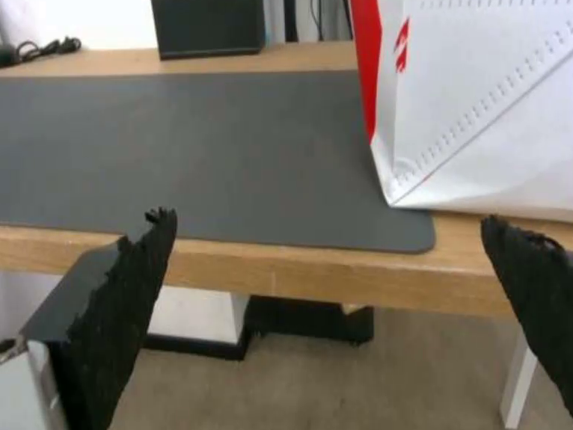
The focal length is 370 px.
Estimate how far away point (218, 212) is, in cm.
26.0
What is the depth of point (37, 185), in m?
0.31
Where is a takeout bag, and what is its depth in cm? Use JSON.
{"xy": [507, 64], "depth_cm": 19.2}
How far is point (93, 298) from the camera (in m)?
0.08
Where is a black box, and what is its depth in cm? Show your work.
Pixel: (218, 19)
Edge pixels: (156, 25), (263, 17)
Span in pixels = sqrt((263 - 156)^2 + (25 - 17)^2) = 107 px
True span: about 20.9 cm
Distance from the camera = focal length * true span / span in pixels = 370 * 20.9 / 107 = 72.3 cm
